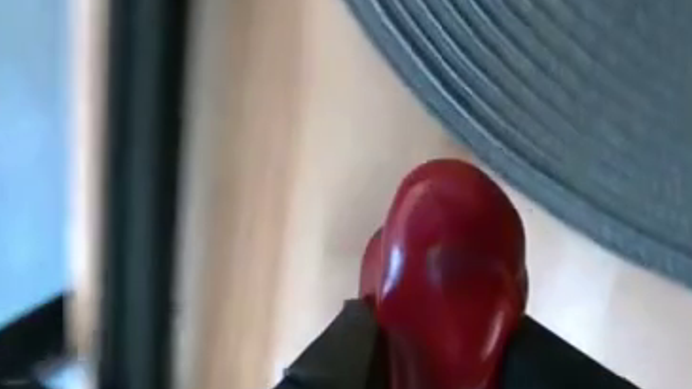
Please tell me whether pixel (662,196) or pixel (126,380) is farther from the camera.

pixel (126,380)

Q: distance between pixel (619,200) and pixel (126,380)? Answer in inches.

6.9

From this vantage point, how far off is pixel (302,27)? Answer in inches.

7.3

Looking at this photo, what's the depth of pixel (619,200)? Answer in inches.

6.5

From the camera's point of view, is pixel (334,348) or pixel (673,93) farther away?

pixel (673,93)

Estimate depth: pixel (560,264). Answer in inches.

6.9

Checking: how far is pixel (334,348) from pixel (302,27)? Answer in inches.

4.9

